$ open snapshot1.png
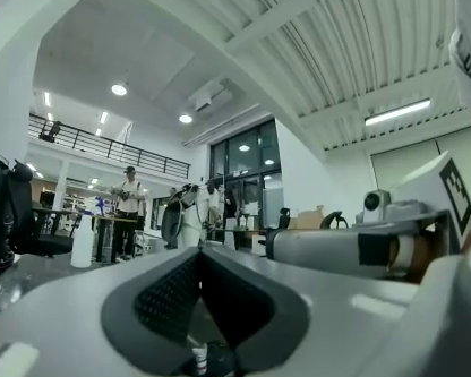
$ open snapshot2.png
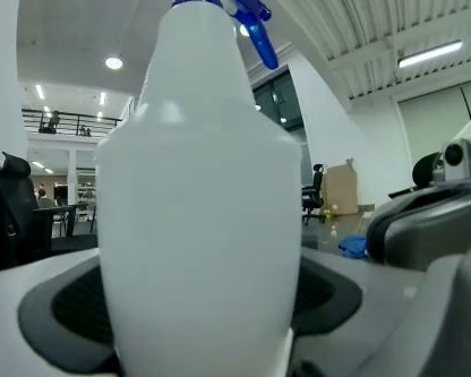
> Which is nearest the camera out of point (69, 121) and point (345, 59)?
Measured from the camera, the closer of point (69, 121) and point (345, 59) is point (345, 59).
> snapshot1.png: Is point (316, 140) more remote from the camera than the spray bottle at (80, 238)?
yes
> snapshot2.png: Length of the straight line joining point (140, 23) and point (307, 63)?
The straight-line distance between point (140, 23) and point (307, 63) is 4.66 m.
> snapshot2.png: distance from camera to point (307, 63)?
The distance from the camera to point (307, 63) is 3.89 m.
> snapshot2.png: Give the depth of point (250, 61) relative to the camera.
From where the picture was taken, point (250, 61) is about 4.65 m away.
